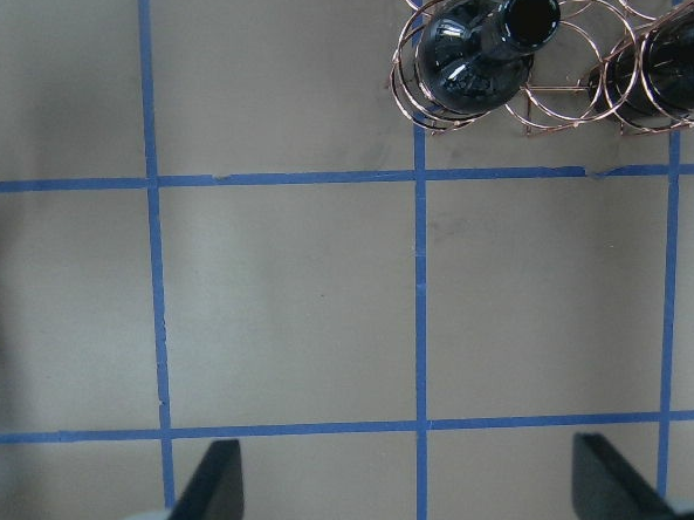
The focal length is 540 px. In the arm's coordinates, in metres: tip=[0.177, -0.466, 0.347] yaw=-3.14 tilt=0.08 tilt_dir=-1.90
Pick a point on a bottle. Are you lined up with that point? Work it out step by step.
Bottle: pixel (475, 48)
Going straight down, the gripper lands at: (367, 296)
Offset right in the picture ≈ 0.057 m
Offset up in the picture ≈ 0.163 m
Picture right, in the arm's axes = (cos(yaw), sin(yaw)) = (cos(-3.14), sin(-3.14)) = (-1.000, -0.002)
Picture up, in the arm's axes = (-sin(yaw), cos(yaw)) = (0.002, -1.000)
Move = offset right × picture right + offset up × picture up = 0.057 × (-1.000, -0.002) + 0.163 × (0.002, -1.000) = (-0.057, -0.163) m
Goal = tip + move = (0.177, -0.466) + (-0.057, -0.163) = (0.120, -0.629) m
Distance to move = √((-0.057)² + (-0.163)²) = 0.173 m
Lined up (within 0.02 m)? 0.173 ≥ 0.02, so no
